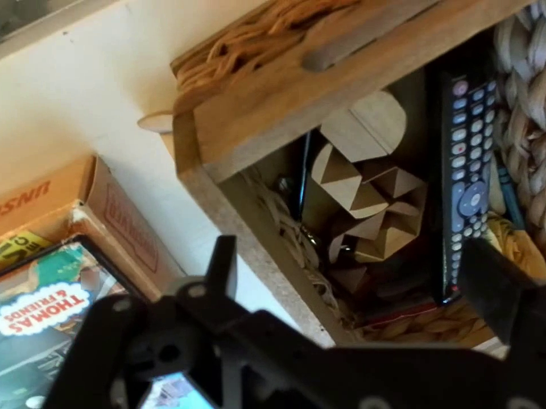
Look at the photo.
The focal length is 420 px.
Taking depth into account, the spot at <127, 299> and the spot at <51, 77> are 16.9 centimetres apart.
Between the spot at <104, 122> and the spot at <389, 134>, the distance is 17.0 centimetres.
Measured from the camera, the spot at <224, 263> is 13.3 centimetres away.
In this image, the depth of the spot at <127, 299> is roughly 10.8 centimetres.
